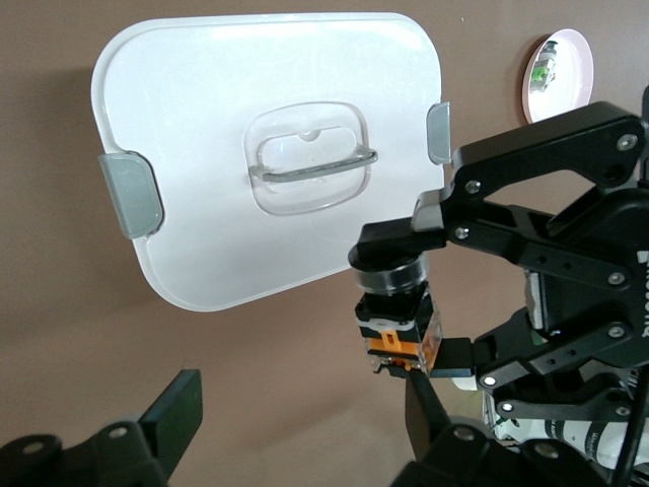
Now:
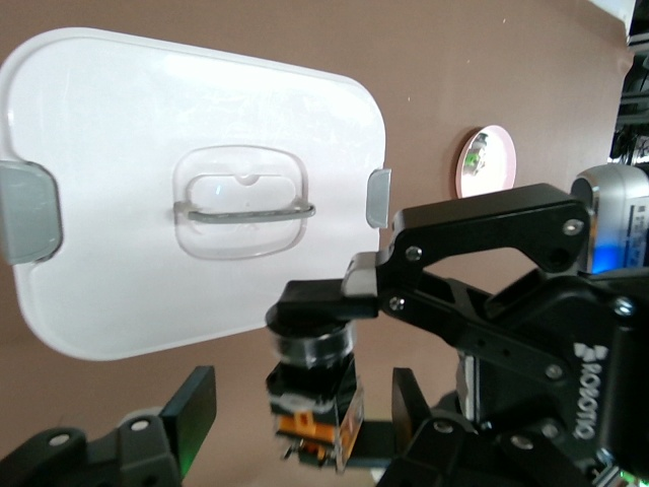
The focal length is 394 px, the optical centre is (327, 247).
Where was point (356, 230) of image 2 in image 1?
[420, 169]
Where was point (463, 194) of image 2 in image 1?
[532, 114]
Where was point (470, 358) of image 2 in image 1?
[534, 274]
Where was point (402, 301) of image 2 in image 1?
[466, 230]
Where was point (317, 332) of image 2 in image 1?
[394, 264]
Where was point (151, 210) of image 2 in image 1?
[230, 177]
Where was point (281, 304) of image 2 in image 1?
[360, 245]
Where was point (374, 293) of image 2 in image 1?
[441, 226]
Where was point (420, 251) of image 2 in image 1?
[478, 183]
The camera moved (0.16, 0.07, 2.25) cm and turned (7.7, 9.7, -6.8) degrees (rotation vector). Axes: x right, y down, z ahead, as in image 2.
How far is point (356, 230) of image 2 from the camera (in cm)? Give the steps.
Match in image 1: (420, 169)
Lens distortion: small
Without the rotation = (420, 169) rotated by (-7.7, -9.7, 6.8) degrees = (356, 231)
Disparity in y = 231 - 230 = 1 px, too small to triangulate
Depth ≈ 41.7 cm
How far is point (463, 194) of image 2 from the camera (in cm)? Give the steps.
Match in image 1: (532, 114)
Lens distortion: small
Without the rotation = (532, 114) rotated by (-7.7, -9.7, 6.8) degrees = (458, 196)
Disparity in x = 458 - 463 = -5 px, too small to triangulate
Depth ≈ 74.2 cm
